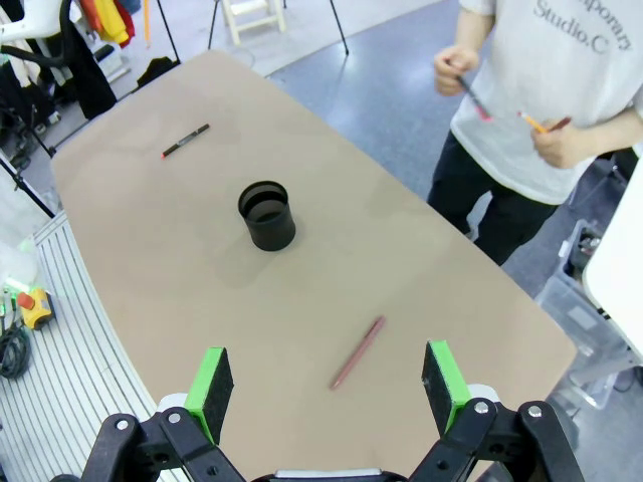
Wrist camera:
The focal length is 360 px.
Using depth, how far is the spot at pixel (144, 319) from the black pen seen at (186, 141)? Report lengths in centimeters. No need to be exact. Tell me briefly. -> roughly 42 cm
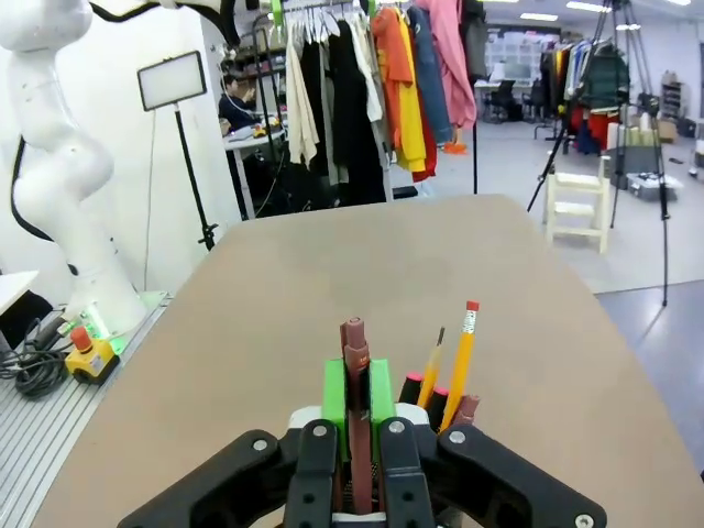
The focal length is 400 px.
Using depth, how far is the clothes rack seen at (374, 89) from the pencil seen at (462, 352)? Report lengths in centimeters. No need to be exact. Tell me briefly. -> roughly 163 cm
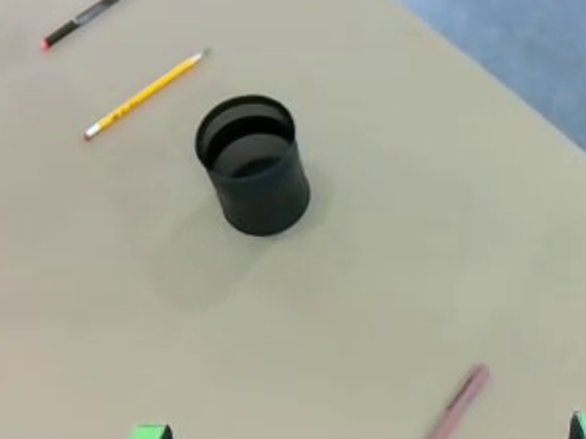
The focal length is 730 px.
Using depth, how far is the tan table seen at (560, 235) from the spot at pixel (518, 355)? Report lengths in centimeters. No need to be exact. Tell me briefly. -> roughly 12 cm
